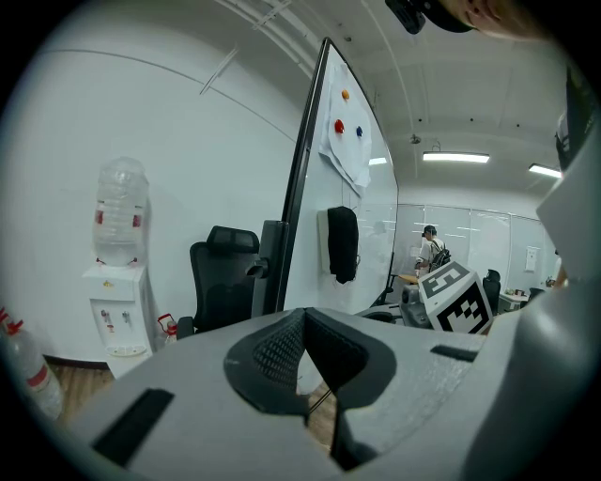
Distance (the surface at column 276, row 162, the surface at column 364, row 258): 47 inches
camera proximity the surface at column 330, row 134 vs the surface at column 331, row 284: The surface at column 330, row 134
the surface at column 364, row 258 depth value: 18 inches
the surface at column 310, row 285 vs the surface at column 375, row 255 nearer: The surface at column 310, row 285
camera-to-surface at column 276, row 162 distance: 49 inches
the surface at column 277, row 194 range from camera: 51 inches
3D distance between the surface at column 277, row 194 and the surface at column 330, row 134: 45 inches
